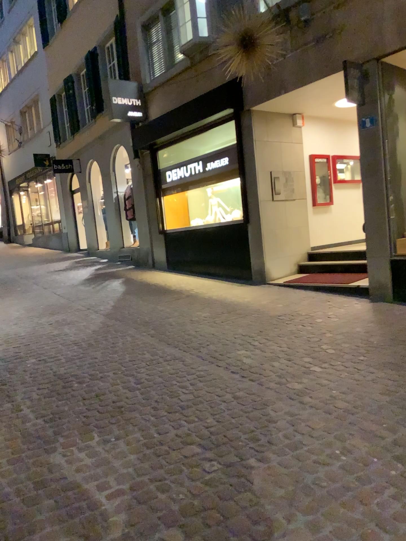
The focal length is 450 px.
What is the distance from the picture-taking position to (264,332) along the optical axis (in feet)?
16.0

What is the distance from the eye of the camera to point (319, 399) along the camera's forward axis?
10.5 ft

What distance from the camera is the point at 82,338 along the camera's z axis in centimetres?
497

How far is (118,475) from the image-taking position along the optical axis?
2395 millimetres

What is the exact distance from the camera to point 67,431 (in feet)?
9.55

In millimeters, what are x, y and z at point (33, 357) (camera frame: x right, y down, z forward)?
(-1658, 913, 4402)

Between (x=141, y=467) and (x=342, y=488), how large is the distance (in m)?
1.06

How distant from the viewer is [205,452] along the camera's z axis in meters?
2.58

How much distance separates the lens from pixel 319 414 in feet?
9.83

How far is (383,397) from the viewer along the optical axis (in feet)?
10.4

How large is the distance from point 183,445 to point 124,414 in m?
0.63

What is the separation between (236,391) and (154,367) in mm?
901

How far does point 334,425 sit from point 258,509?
3.15ft

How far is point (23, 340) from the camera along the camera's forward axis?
16.3 ft

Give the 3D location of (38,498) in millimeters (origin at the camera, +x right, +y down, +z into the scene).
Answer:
(-817, 1167, 2225)

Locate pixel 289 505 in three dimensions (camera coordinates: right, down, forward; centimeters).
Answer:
(41, 114, 211)
